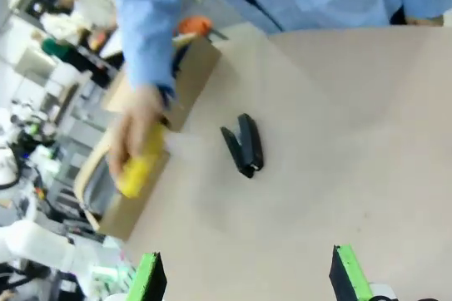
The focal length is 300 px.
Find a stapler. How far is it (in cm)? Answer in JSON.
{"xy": [244, 144], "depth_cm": 50.7}
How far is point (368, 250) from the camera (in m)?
0.330
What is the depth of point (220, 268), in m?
0.477
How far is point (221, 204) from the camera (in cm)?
52.9
